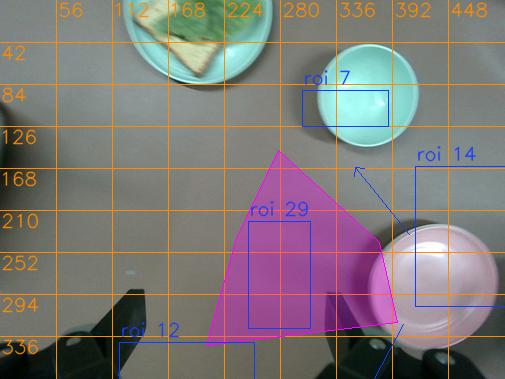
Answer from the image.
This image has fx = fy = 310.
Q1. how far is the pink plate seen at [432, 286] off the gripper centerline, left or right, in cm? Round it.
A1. right 29

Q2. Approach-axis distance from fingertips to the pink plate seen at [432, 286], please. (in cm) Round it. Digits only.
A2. 31

